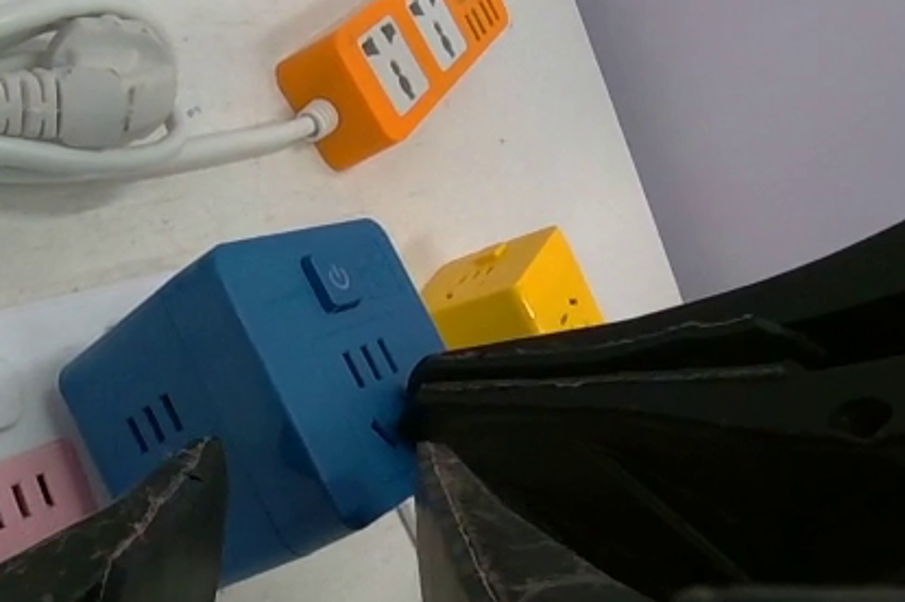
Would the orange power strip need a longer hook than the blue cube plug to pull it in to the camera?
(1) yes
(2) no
(1) yes
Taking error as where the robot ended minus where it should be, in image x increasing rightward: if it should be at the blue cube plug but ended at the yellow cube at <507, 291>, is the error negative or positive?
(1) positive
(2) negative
(1) positive
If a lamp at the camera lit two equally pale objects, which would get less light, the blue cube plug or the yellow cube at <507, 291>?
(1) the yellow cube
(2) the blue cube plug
(1) the yellow cube
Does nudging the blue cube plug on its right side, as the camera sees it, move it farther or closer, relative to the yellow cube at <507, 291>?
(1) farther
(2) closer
(1) farther
